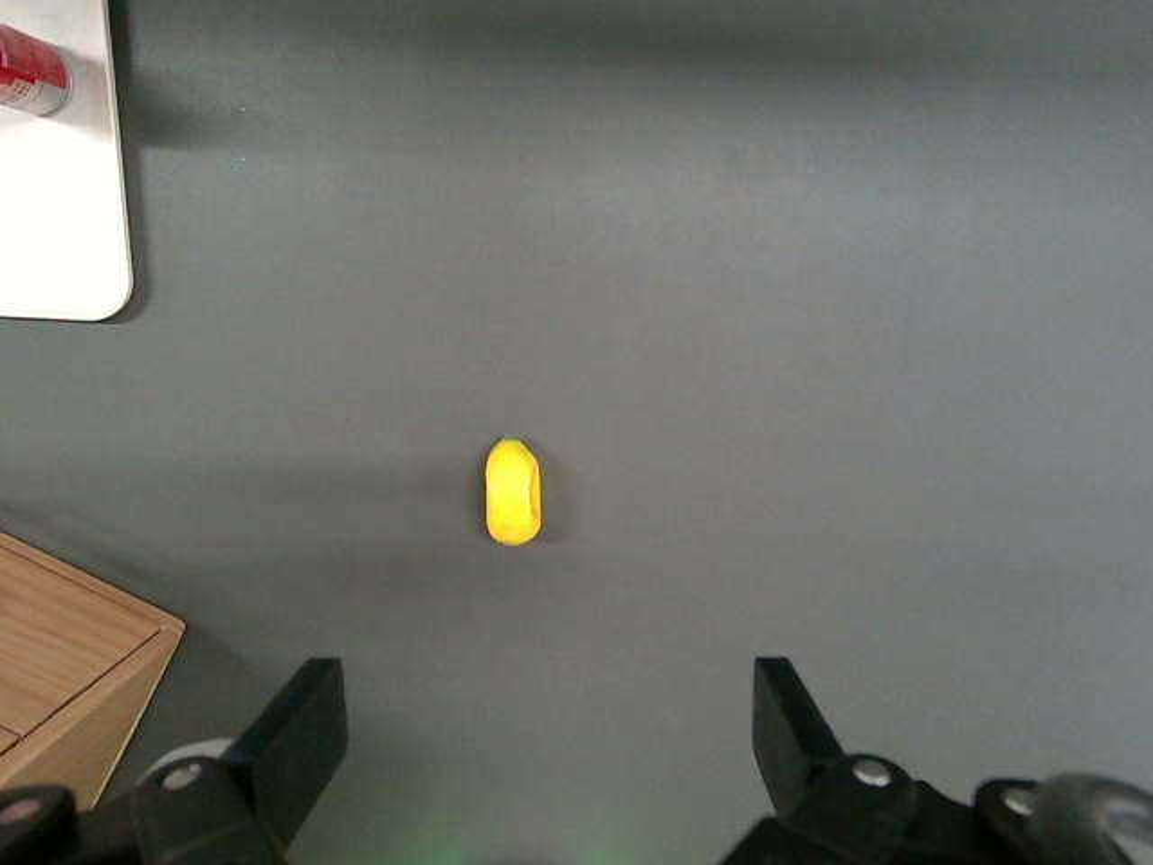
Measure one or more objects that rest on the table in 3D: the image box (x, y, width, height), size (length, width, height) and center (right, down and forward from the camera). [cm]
1. yellow object: [485, 438, 55, 108], [8.0, 3.9, 5.3], [-5.0, 4.6, 56.6] cm

